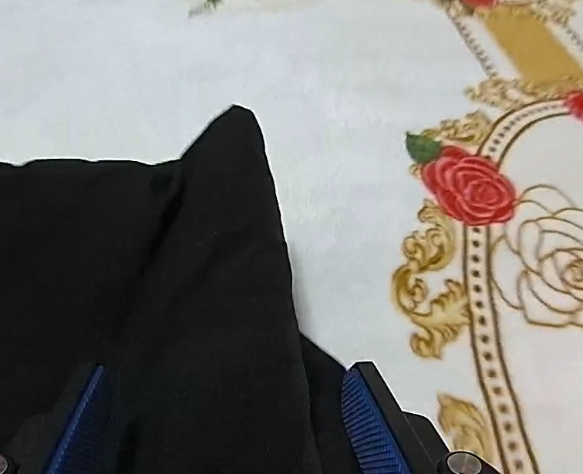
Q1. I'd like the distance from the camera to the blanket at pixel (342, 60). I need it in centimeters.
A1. About 37.1 centimeters from the camera.

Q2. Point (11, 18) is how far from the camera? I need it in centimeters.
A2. Roughly 51.4 centimeters from the viewpoint.

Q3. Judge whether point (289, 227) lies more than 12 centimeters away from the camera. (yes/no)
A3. yes

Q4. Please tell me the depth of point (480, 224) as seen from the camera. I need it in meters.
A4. The depth is 0.271 meters.

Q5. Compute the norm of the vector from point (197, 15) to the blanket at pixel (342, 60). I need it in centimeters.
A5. I'd say 17.1 centimeters.

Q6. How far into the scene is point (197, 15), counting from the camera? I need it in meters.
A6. Somewhere near 0.439 meters.

